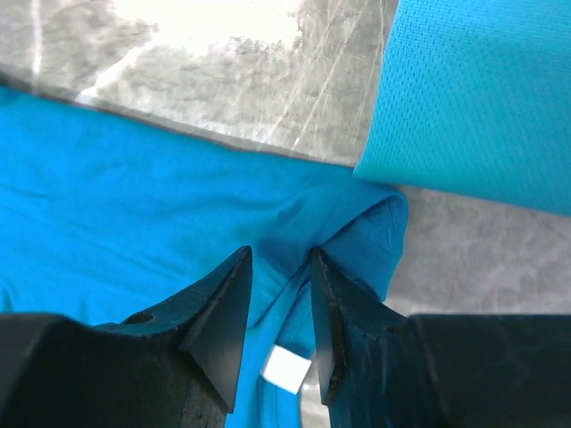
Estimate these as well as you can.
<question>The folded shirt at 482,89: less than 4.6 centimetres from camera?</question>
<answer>No</answer>
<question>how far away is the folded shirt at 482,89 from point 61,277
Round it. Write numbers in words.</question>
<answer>Twenty-two centimetres</answer>
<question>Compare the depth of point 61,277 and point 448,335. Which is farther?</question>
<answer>Point 61,277</answer>
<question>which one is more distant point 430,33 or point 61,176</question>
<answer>Point 61,176</answer>
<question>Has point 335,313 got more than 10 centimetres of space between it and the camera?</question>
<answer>No</answer>
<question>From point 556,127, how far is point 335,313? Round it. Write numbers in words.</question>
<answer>Seven centimetres</answer>
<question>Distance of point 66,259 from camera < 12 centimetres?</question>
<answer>No</answer>
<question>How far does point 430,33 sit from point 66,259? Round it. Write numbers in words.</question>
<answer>Twenty centimetres</answer>
